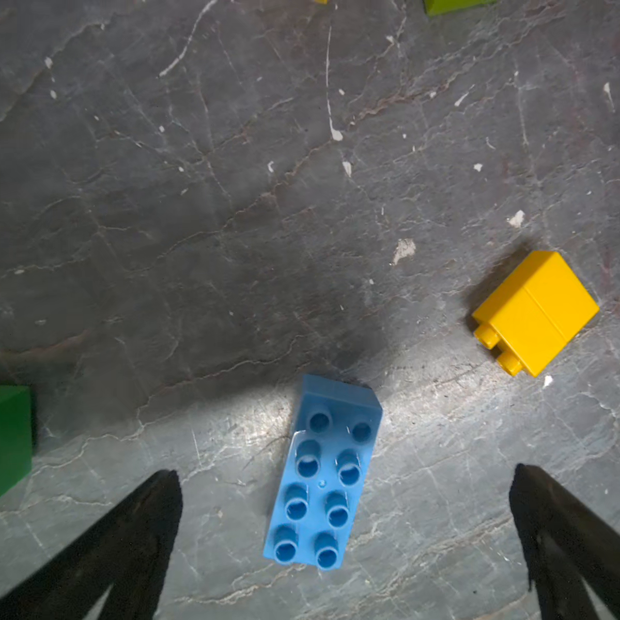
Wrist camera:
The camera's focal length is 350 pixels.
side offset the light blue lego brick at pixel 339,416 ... Left: 3mm
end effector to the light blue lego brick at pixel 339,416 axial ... 35mm
